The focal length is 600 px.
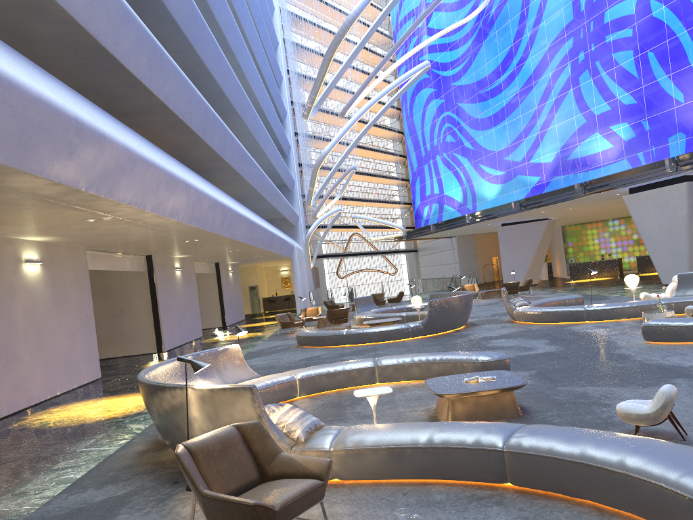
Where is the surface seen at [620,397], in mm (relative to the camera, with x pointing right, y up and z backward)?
(3370, -1435, -7384)

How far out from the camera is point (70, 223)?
1120 centimetres

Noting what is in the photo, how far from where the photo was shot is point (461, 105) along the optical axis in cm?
3794

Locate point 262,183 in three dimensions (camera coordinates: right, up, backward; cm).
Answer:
(-369, 423, -2625)

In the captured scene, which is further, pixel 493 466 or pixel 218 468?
pixel 493 466

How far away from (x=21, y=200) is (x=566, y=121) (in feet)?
85.4

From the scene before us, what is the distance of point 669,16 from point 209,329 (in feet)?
80.5

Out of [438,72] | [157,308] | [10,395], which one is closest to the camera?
[10,395]

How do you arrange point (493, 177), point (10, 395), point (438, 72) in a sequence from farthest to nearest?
1. point (438, 72)
2. point (493, 177)
3. point (10, 395)

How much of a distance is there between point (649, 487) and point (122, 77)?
41.9 ft

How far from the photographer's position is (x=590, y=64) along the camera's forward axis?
26.7 meters

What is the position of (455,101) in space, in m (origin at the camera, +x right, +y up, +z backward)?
(6.99, 11.54, -38.62)

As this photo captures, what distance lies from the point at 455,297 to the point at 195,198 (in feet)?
24.4

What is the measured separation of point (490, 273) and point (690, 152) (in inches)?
1211

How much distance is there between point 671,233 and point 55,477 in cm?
2386

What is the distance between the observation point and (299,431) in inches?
217

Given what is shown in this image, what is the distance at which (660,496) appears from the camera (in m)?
3.76

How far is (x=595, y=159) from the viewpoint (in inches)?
1065

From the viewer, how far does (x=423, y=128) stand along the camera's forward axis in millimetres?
43383

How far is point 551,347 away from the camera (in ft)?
39.3

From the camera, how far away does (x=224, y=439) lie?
15.5 feet

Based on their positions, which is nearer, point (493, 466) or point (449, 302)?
point (493, 466)

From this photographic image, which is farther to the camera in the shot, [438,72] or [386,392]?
[438,72]
